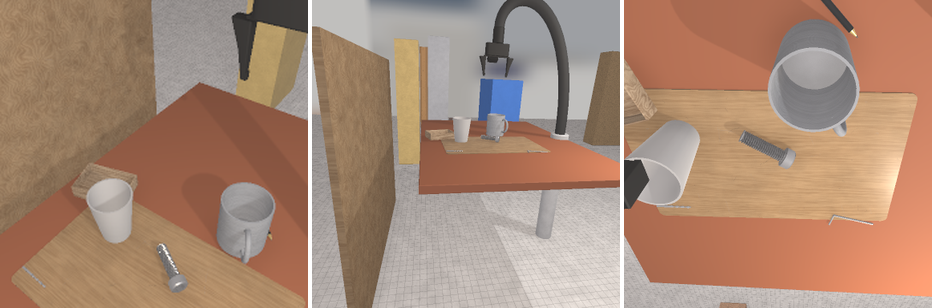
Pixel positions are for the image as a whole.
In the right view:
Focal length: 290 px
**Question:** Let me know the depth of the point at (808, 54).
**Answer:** Approx. 14.2 in

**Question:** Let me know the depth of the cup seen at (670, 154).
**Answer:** Approx. 15.0 in

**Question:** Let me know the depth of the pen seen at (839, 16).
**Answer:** Approx. 12.9 in

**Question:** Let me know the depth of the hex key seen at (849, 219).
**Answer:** Approx. 21.4 in

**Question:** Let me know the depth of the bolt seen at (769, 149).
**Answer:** Approx. 17.3 in

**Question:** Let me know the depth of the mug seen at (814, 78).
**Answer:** Approx. 14.9 in

